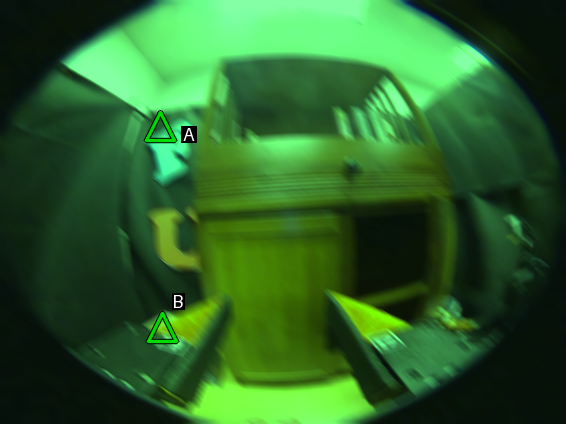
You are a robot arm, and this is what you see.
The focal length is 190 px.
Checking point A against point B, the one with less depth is point B.
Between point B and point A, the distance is 41.5 inches.
